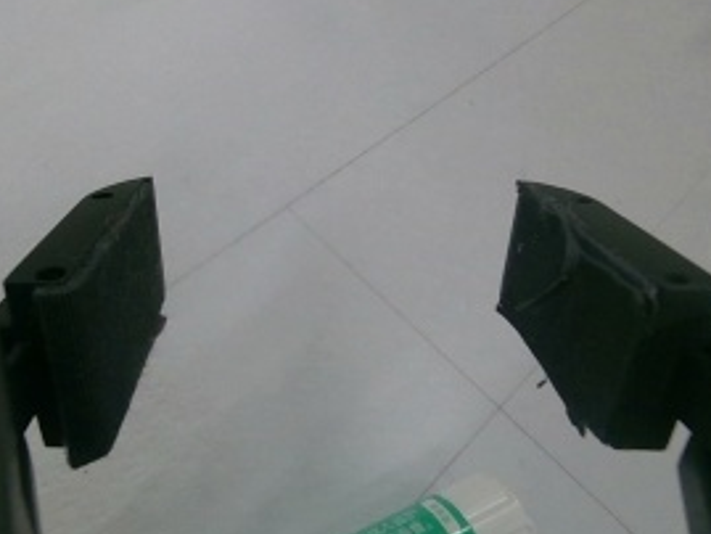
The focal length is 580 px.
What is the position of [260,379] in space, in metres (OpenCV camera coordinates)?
(-0.027, 0.032, 0.162)

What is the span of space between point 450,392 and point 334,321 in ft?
0.13

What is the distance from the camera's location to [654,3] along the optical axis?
0.30 meters

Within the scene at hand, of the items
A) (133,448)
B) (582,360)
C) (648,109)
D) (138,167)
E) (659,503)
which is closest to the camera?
(582,360)

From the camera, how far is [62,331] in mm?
73

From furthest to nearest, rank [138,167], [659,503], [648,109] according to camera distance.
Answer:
1. [648,109]
2. [138,167]
3. [659,503]

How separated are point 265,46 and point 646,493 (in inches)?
8.06

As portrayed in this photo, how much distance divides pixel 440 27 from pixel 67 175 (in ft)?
0.56

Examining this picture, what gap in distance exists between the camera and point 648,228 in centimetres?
22.0

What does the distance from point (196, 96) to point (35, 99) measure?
2.28 inches

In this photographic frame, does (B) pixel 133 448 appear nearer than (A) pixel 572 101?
Yes

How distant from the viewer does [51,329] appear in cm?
7.2

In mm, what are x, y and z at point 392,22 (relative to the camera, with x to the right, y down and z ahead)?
(15, -107, 256)

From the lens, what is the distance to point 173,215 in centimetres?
18.3

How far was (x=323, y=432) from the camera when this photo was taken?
15.7 cm

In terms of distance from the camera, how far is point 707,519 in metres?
0.07

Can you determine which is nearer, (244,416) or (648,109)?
(244,416)

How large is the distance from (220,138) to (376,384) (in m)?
0.10

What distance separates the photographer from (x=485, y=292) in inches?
7.56

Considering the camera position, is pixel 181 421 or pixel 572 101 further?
pixel 572 101

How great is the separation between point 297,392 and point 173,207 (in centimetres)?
7.4

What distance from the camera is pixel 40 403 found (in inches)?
3.02

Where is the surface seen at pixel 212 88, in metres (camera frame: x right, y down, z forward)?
(-0.055, -0.068, 0.216)
